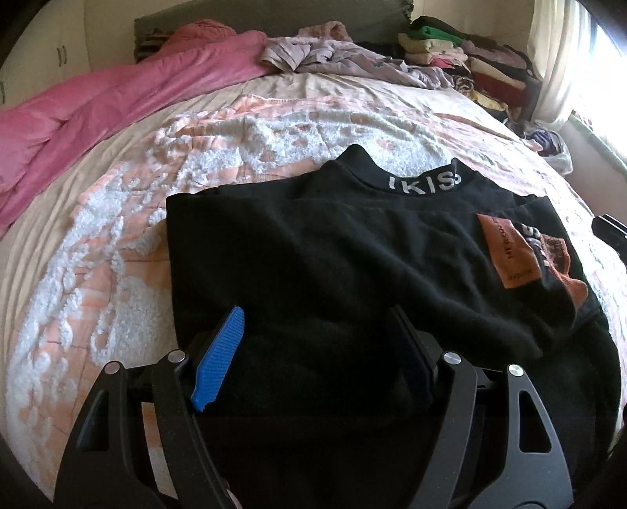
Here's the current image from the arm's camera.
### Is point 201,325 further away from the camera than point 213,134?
nope

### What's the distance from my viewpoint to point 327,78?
57.3cm

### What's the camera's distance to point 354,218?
14.6cm

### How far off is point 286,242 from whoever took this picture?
12.3cm

